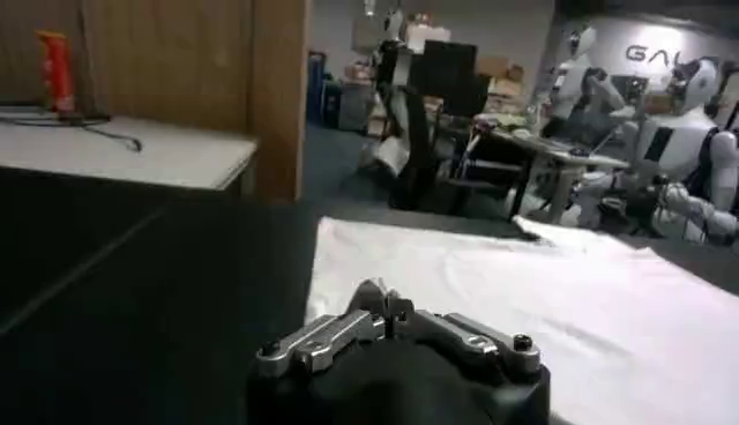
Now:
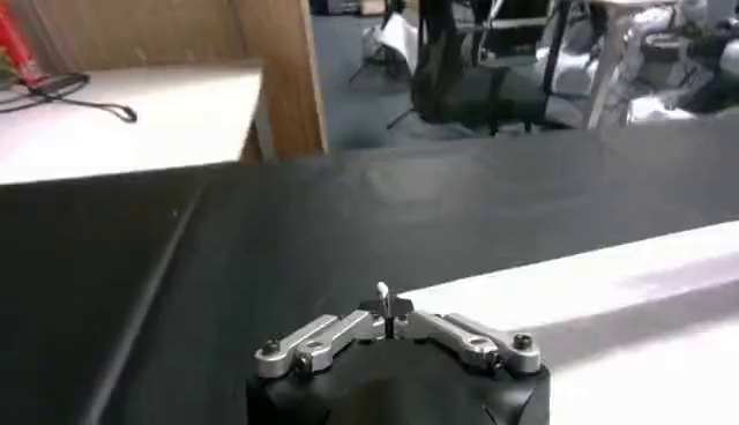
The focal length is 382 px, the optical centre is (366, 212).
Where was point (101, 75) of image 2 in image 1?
[122, 119]
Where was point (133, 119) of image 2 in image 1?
[138, 149]
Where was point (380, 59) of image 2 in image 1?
[372, 170]
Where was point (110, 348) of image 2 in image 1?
[67, 274]
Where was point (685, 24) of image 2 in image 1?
[622, 188]
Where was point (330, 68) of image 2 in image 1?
[326, 170]
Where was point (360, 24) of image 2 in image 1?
[362, 141]
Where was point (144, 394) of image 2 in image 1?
[85, 303]
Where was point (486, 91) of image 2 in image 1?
[451, 205]
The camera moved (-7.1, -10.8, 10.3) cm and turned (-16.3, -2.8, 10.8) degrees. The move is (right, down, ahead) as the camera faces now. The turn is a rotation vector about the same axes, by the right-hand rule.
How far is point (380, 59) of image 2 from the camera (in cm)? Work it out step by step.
Same point in image 1: (372, 170)
Lens distortion: small
Corrected for the turn = (372, 170) rotated by (16.3, 2.8, -10.8) degrees = (372, 51)
Shift in x = 372 − 380 = -8 px, too small to triangulate
Estimated depth ≈ 391.0 cm
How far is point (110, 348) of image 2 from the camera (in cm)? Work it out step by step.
Same point in image 1: (67, 274)
Lens distortion: small
Corrected for the turn = (67, 274) rotated by (16.3, 2.8, -10.8) degrees = (109, 215)
Shift in y = 215 − 348 = -133 px
Pixels from centre = 215 − 212 = 3 px
Depth = (focal length × move down − pixels from centre × move ahead) / shift = (382 × (-10.8) − 3 × 10.3) / (-133) = (-4125.6 − 30.9) / (-133) = -4156.5 / (-133) = 31.3 cm
